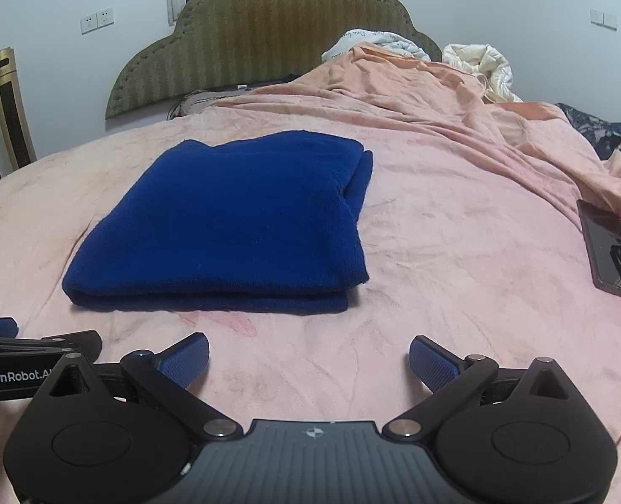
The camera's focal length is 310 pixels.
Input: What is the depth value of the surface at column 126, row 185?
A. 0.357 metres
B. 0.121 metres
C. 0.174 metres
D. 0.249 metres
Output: A
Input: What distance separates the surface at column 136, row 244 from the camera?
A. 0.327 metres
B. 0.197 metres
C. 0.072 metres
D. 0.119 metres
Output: B
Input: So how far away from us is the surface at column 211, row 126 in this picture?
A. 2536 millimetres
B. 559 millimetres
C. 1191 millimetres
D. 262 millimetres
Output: B
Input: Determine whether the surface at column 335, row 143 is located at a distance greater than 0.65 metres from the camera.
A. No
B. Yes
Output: A
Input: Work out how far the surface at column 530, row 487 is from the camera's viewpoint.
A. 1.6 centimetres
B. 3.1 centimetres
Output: B
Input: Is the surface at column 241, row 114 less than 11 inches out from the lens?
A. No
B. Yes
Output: A
